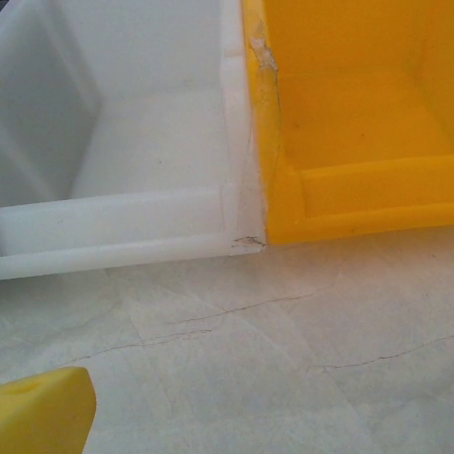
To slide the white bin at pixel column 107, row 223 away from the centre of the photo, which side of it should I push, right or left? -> right
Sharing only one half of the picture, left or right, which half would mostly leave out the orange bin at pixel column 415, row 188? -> left
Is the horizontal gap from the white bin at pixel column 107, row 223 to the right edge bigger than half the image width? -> yes
